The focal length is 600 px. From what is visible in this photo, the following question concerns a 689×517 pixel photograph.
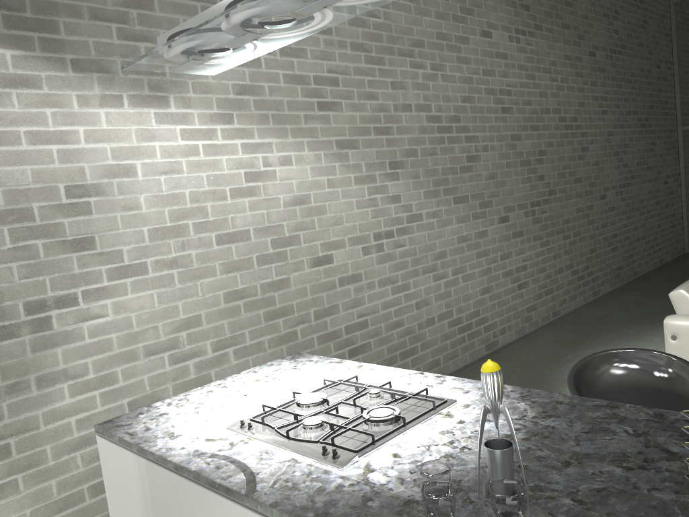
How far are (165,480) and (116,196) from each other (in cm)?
182

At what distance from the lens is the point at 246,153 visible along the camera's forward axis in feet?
12.0

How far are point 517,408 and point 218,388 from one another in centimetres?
111

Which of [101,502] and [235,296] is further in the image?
[235,296]

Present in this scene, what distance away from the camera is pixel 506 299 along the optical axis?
19.1ft

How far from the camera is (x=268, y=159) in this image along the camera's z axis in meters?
3.78

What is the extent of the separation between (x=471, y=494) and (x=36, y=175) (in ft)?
8.13

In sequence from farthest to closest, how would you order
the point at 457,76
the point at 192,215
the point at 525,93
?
the point at 525,93 → the point at 457,76 → the point at 192,215

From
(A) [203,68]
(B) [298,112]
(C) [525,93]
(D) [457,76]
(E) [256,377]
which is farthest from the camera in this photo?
(C) [525,93]

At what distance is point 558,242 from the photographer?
6.60 metres

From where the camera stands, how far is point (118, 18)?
3.10 meters

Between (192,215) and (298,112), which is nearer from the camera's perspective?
(192,215)

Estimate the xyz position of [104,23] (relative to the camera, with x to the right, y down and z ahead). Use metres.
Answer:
(-1.22, -1.20, 3.05)

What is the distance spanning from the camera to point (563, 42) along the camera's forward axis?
6.74 m

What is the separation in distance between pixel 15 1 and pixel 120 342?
169cm

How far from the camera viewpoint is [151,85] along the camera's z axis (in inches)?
127

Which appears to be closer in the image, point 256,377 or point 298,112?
point 256,377

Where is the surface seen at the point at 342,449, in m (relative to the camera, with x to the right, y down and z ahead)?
(0.00, 0.49, 1.54)

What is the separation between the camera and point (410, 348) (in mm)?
4754

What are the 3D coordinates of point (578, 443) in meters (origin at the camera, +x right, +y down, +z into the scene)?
(0.56, 0.44, 1.43)

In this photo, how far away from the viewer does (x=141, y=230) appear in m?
3.18

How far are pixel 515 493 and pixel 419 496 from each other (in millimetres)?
214

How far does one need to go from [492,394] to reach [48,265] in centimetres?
238
